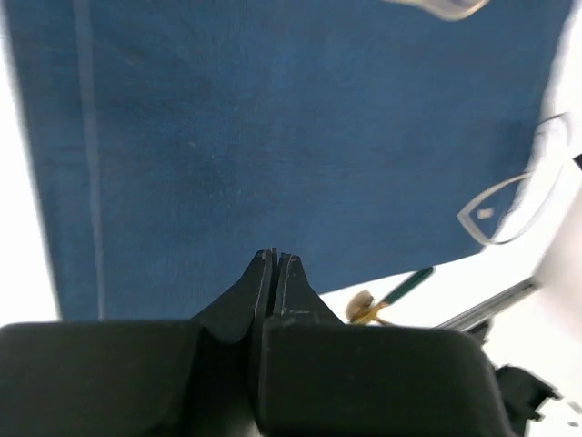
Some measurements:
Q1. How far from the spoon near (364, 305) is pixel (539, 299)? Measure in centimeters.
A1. 59.3 centimeters

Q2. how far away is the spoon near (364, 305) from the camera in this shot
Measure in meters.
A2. 0.392 meters

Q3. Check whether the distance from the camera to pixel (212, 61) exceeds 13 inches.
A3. Nope

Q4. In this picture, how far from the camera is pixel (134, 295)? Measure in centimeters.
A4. 22.8 centimeters

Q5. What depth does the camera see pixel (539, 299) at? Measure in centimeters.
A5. 76.2 centimeters

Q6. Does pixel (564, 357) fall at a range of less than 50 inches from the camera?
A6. Yep

